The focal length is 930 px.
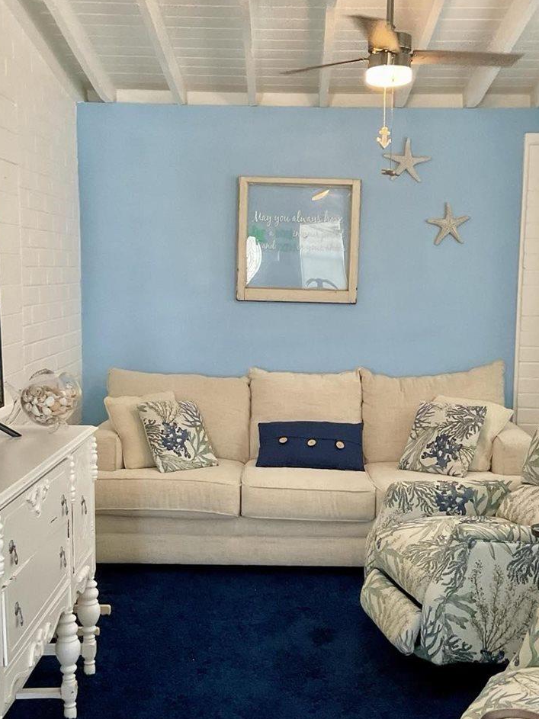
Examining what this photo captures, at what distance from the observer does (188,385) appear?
5210 mm

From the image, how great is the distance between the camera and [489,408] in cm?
494

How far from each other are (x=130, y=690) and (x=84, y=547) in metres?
0.54

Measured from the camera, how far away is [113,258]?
5.47m

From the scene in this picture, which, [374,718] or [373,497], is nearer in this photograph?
[374,718]

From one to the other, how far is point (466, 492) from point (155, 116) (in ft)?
9.65

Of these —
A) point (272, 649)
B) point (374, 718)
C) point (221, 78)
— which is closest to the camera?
point (374, 718)

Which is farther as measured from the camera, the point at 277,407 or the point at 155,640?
the point at 277,407

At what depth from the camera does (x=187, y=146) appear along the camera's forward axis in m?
5.43

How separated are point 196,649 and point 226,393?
73.6 inches

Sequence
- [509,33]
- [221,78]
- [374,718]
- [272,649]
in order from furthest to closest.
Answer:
[221,78], [509,33], [272,649], [374,718]

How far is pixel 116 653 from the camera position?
3534mm

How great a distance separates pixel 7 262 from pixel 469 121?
111 inches

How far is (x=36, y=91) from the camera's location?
455 cm

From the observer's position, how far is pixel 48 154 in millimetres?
4772

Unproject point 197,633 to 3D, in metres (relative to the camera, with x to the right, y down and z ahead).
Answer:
(-0.29, 1.12, 3.74)

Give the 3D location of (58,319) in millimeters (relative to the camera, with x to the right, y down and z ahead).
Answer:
(-1120, -213, 4941)

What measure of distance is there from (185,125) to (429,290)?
1.72 meters

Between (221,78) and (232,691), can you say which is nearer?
(232,691)

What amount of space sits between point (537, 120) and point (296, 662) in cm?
350

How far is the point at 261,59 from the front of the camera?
5.01 m

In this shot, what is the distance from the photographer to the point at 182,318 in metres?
5.50

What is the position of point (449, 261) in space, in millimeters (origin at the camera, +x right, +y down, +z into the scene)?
(1062, -574, 5469)
